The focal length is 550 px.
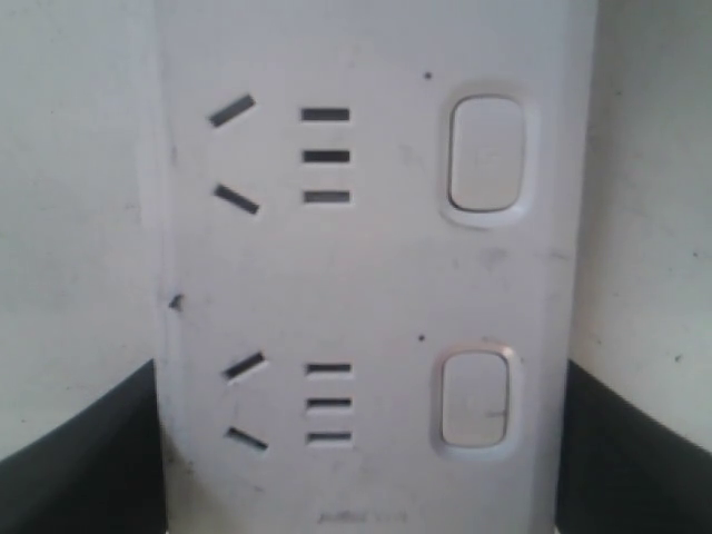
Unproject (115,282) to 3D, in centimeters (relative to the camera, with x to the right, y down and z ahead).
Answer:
(-5.0, 0.8, 11.4)

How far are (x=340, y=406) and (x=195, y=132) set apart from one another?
45 mm

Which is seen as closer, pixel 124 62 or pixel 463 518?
pixel 463 518

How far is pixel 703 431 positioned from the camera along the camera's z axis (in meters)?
0.114

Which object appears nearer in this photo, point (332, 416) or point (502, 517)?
point (502, 517)

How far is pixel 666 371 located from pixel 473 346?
0.058 meters

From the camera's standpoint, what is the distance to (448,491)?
2.67 inches

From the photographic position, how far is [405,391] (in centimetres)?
7.9

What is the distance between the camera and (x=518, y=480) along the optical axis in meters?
0.085

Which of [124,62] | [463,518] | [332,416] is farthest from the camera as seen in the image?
[124,62]

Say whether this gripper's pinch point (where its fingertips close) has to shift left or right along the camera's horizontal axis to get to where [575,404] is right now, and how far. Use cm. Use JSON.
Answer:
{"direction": "right", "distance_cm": 3.2}

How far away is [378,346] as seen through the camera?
3.05 inches

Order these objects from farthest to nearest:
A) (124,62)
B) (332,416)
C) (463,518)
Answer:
(124,62)
(332,416)
(463,518)

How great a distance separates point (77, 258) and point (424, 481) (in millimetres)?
84

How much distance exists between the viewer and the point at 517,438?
0.083m

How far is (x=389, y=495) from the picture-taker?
0.067m

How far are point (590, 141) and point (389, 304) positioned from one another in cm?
5.4

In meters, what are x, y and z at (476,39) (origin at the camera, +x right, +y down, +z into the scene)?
(0.016, -0.026, 0.070)

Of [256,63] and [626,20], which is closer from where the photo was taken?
[256,63]

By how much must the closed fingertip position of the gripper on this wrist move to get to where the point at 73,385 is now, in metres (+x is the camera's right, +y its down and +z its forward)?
(-0.063, -0.001, 0.001)

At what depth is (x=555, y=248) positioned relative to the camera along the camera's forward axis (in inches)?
3.07

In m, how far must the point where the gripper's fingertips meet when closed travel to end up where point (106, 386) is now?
0.056

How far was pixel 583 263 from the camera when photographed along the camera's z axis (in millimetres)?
107

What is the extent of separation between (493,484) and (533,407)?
0.014m

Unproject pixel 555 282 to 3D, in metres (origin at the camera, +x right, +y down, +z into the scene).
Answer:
(0.029, 0.006, 0.079)

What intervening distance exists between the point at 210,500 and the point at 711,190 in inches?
4.07
